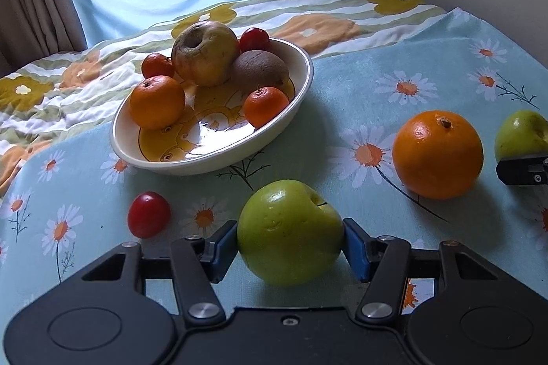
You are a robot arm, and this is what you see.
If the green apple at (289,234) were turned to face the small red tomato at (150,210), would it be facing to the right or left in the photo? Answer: left
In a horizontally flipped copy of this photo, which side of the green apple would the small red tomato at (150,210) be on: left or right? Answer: right
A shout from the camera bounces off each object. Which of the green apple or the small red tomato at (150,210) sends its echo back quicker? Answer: the green apple
